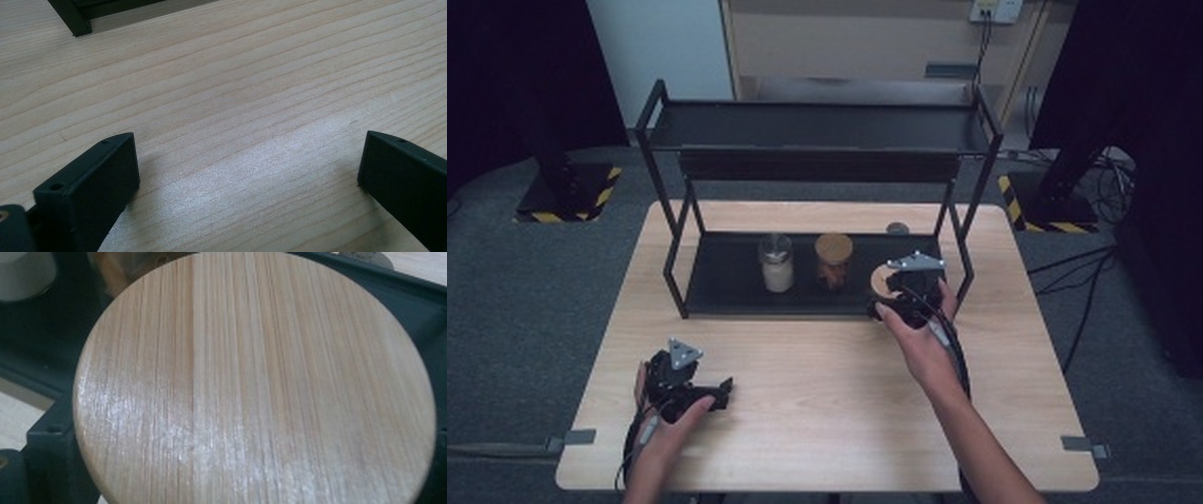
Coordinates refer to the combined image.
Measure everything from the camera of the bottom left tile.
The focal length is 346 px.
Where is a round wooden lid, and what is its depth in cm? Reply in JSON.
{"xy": [254, 396], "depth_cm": 5.9}
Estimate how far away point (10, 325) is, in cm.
23.5
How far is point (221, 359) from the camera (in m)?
0.062
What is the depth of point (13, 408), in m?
0.216
